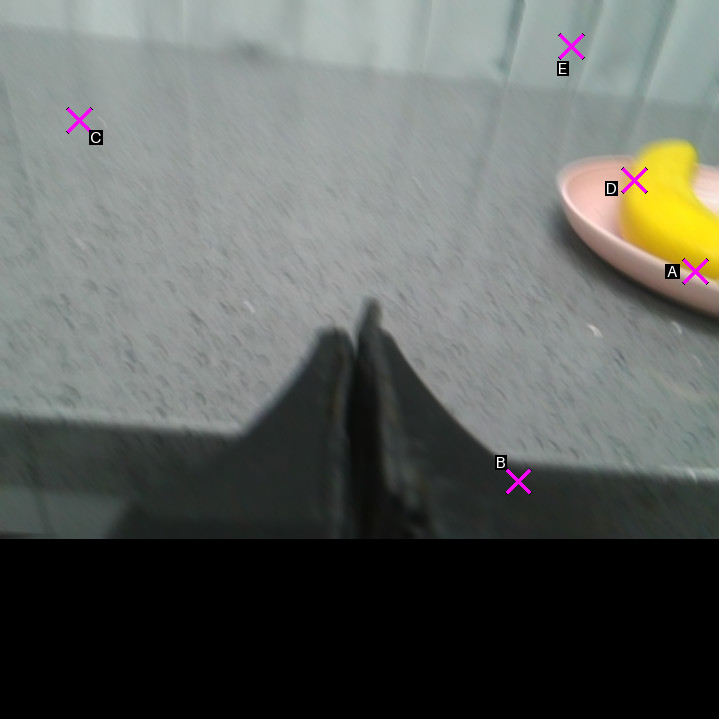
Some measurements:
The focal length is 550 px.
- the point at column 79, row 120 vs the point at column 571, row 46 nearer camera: point at column 79, row 120
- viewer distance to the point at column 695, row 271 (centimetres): 26.2
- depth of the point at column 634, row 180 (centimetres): 33.5
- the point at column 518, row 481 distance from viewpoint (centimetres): 6.6
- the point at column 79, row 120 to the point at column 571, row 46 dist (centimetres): 59.5
